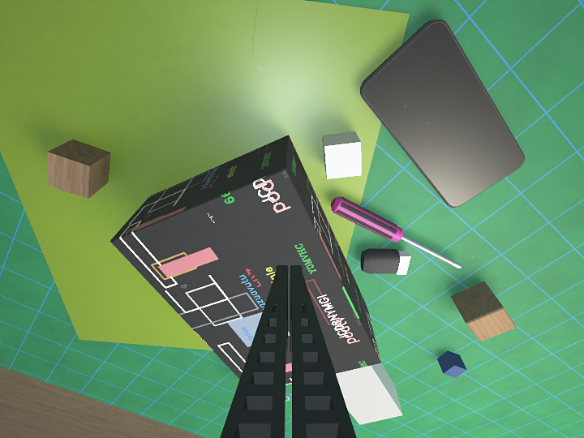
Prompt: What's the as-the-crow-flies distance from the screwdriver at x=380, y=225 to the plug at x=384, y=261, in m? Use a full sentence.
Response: Measured in 3D, the distance from the screwdriver at x=380, y=225 to the plug at x=384, y=261 is 0.041 m.

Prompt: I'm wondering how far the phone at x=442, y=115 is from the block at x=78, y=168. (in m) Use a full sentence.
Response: The distance of the block at x=78, y=168 from the phone at x=442, y=115 is about 0.279 m.

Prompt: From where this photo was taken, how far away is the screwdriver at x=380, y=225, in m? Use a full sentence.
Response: In this image, the depth of the screwdriver at x=380, y=225 is roughly 0.275 m.

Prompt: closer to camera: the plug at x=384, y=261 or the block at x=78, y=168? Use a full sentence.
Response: Between the plug at x=384, y=261 and the block at x=78, y=168, the one that comes first in depth is the block.

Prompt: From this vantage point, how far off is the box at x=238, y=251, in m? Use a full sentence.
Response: The camera sees the box at x=238, y=251 at a depth of 0.223 m.

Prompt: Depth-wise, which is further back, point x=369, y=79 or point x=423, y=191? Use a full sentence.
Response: Comparing point x=369, y=79 with point x=423, y=191, the object at greater depth is point x=423, y=191.

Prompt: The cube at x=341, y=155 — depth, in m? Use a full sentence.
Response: The camera sees the cube at x=341, y=155 at a depth of 0.228 m.

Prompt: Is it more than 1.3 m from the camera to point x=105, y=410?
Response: yes

